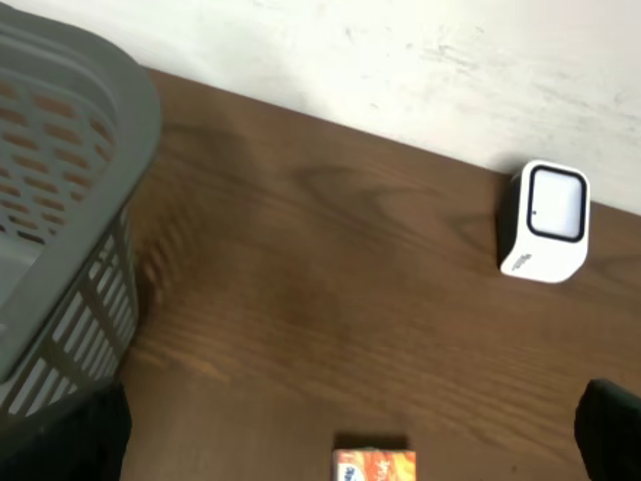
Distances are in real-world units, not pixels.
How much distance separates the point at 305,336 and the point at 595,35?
417 mm

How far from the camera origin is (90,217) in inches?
8.43

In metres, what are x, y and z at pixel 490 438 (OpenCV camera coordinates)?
(0.170, 0.197, 0.461)

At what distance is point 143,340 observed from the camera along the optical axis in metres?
0.457

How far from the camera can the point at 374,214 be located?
567 mm

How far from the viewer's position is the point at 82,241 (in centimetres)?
20.9

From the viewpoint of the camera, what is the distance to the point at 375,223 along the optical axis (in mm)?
561

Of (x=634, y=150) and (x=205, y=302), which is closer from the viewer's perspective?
(x=205, y=302)

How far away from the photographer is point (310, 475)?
422 millimetres

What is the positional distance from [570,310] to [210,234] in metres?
0.428

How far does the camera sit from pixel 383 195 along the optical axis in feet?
1.910

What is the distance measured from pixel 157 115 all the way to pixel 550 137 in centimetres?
49.2

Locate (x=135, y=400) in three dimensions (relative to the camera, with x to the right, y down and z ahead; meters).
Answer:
(-0.164, 0.143, 0.431)

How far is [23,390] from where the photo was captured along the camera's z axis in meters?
0.281

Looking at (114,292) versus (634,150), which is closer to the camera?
(114,292)

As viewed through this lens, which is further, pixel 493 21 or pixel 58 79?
pixel 493 21

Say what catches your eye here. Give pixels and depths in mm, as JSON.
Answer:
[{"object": "small orange box", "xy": [375, 474], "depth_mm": 402}, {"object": "scanner", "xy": [550, 223], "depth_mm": 516}]

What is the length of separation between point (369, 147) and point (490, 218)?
18.1cm
